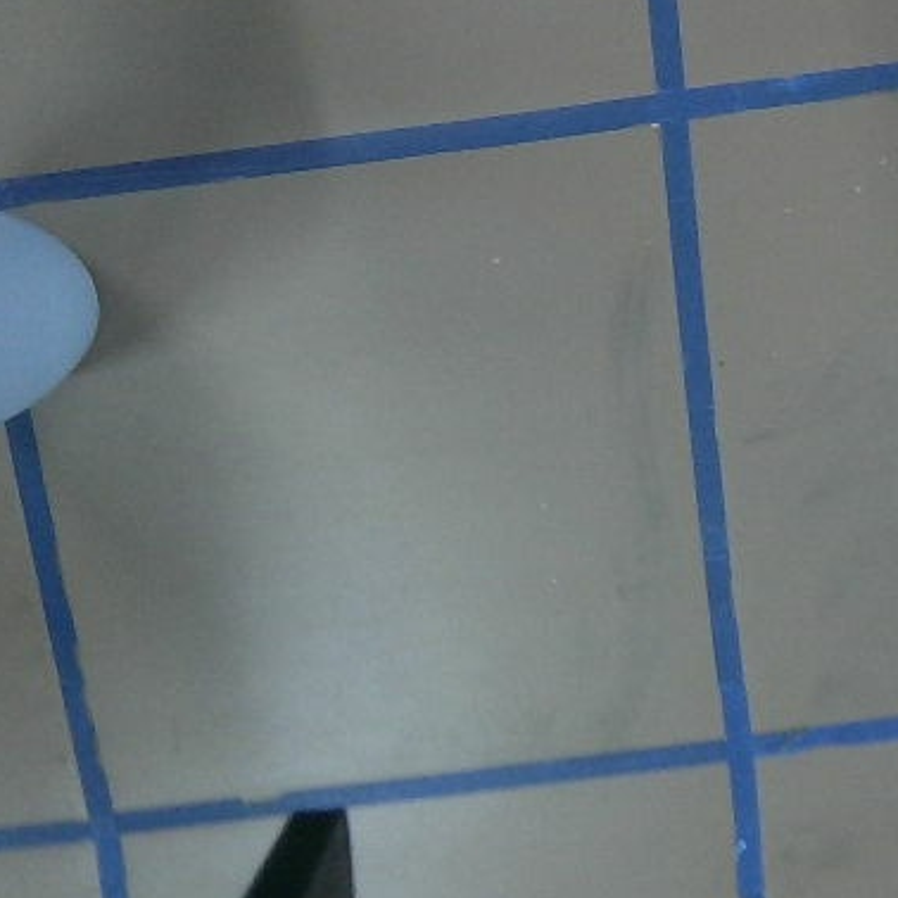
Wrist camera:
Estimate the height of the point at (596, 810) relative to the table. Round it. ~0.00 m
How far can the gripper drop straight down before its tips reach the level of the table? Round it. ~0.24 m
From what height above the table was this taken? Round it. ~0.39 m
